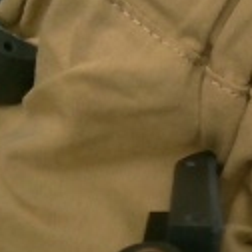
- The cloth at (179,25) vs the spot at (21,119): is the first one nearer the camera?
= yes
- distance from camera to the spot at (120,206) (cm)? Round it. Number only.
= 10
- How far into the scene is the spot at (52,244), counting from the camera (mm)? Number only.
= 100
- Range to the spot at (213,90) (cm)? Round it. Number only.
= 9
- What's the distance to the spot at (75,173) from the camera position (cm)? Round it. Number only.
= 10
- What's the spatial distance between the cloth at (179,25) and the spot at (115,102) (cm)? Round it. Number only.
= 2
